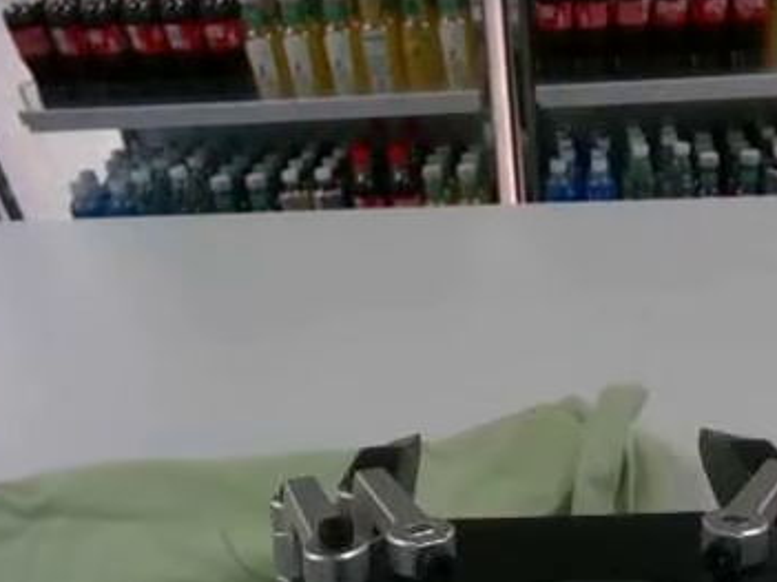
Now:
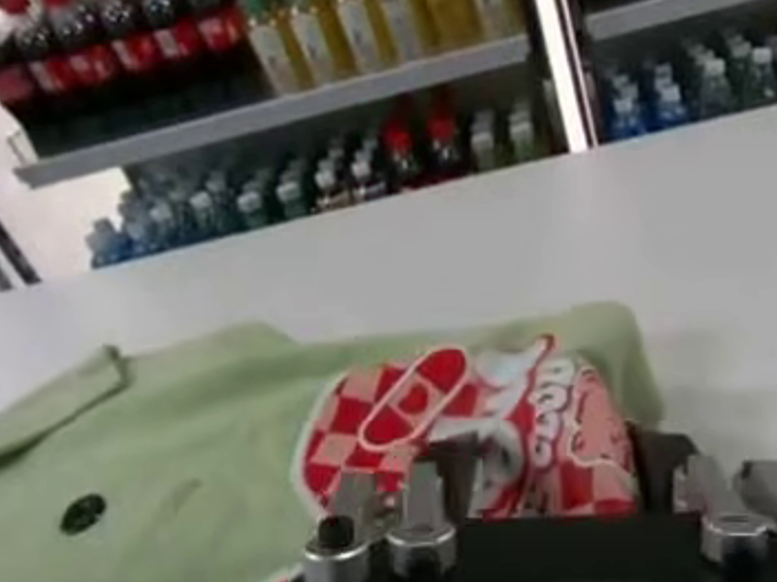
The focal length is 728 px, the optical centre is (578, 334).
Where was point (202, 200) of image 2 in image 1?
[179, 172]
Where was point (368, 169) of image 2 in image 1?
[329, 175]
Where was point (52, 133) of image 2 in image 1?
[60, 89]
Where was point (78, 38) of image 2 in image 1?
[99, 16]
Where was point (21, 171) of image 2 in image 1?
[24, 114]
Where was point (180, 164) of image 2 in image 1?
[171, 136]
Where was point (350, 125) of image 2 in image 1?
[325, 133]
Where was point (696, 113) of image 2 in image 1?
[620, 186]
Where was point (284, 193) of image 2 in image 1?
[252, 181]
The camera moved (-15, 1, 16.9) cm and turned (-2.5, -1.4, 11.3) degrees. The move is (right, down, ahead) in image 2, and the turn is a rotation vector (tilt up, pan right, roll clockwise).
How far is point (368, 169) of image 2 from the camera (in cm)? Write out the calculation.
In image 1: (329, 175)
Lens distortion: small
Corrected for the turn = (329, 175) rotated by (2.5, 1.4, -11.3) degrees = (317, 194)
Disparity in x = 317 - 368 = -51 px
Pixels from centre = 317 - 578 = -261 px
Depth = (focal length * move right - pixels from centre * move ahead) / disparity = (728 * (-15) - (-261) * 16.9) / (-51) = (-10920 - (-4410.9)) / (-51) = -6509.1 / (-51) = 127.6 cm
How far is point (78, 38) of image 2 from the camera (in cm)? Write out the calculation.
In image 1: (99, 16)
Lens distortion: small
Corrected for the turn = (99, 16) rotated by (2.5, 1.4, -11.3) degrees = (60, 83)
Disparity in y = 83 - 38 = 45 px
Pixels from centre = 83 - 334 = -251 px
Depth = (focal length * move down - pixels from centre * move ahead) / disparity = (728 * 1 - (-251) * 16.9) / 45 = (728 - (-4241.9)) / 45 = 4969.9 / 45 = 110.4 cm
